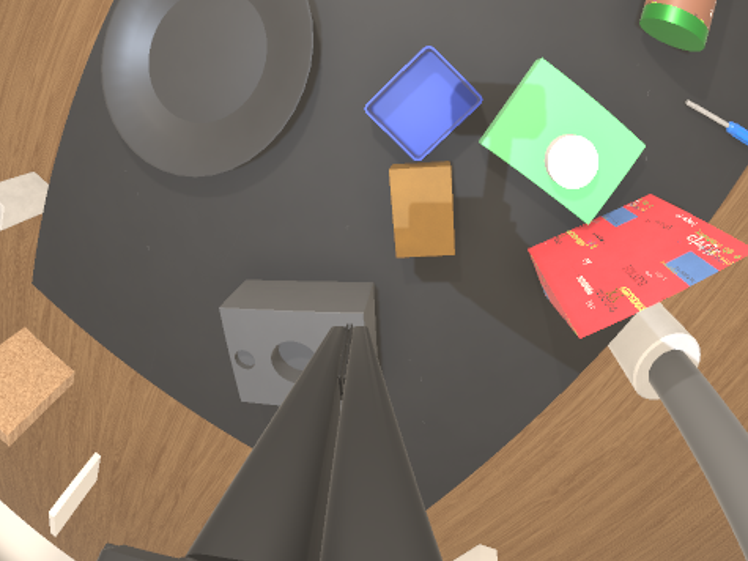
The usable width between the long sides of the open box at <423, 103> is 0.06 m.
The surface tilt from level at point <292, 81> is 26 degrees.
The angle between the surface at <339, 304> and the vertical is 1 degree.
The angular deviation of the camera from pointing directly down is 25 degrees.
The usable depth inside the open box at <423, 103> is 0.02 m.
